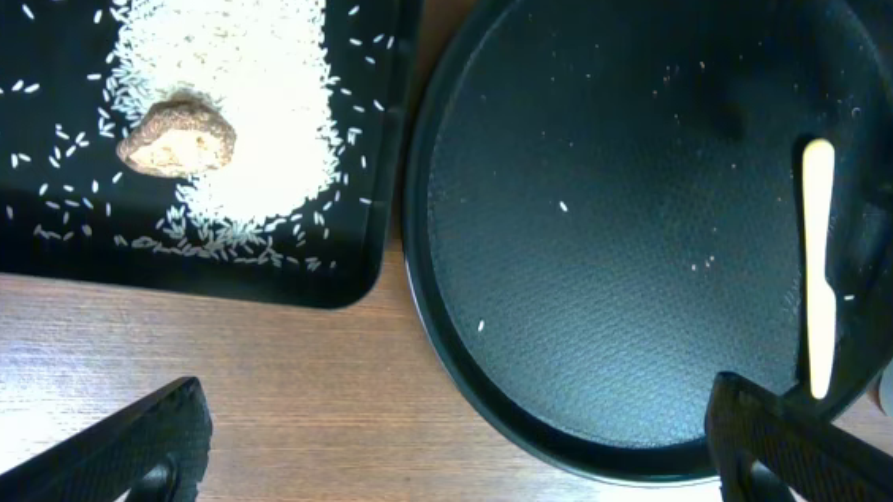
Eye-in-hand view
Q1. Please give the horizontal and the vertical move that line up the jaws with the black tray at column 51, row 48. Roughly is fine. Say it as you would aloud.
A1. Twenty-one centimetres to the left; four centimetres up

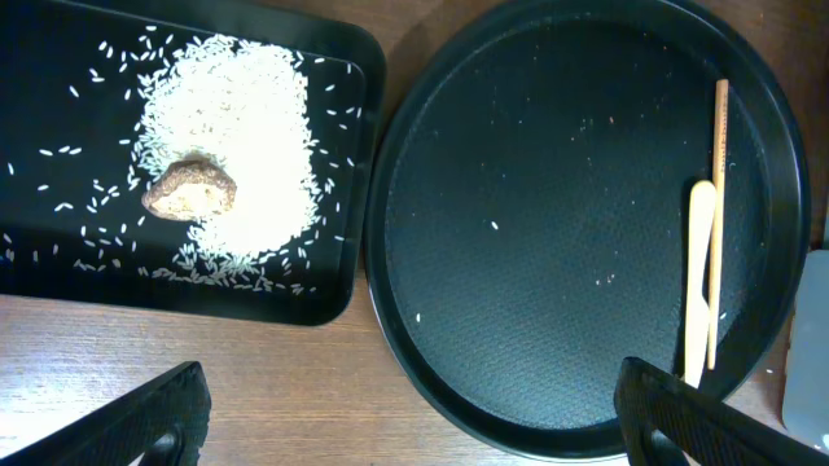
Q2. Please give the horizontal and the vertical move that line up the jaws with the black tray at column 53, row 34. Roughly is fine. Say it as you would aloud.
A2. Twenty-three centimetres to the left; seven centimetres up

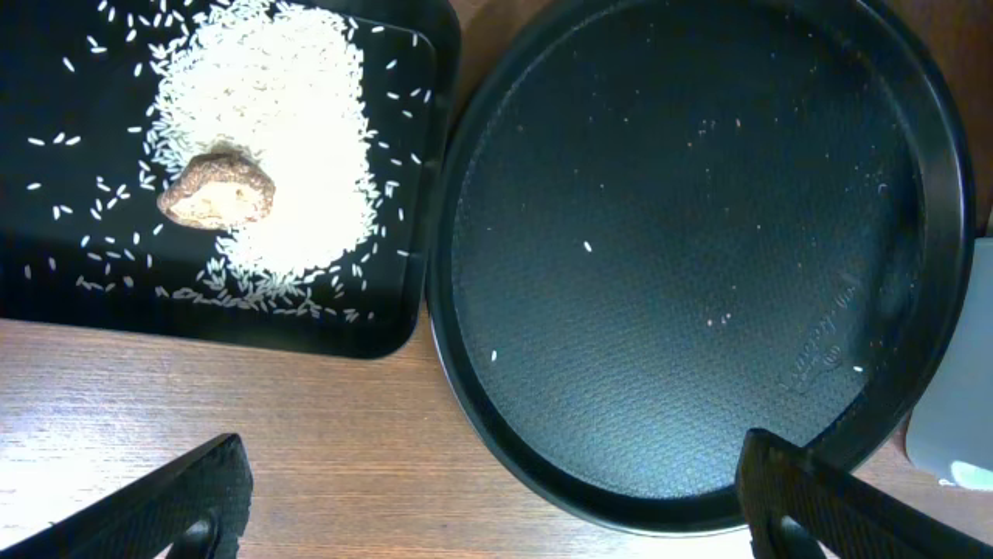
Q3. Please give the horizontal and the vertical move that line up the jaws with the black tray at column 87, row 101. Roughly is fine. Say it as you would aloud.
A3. Twenty-one centimetres to the left; four centimetres up

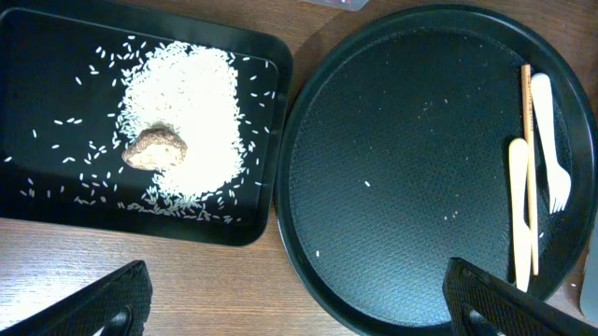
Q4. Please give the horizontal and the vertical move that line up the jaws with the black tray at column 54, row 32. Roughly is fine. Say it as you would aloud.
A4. Twenty-two centimetres to the left; six centimetres up

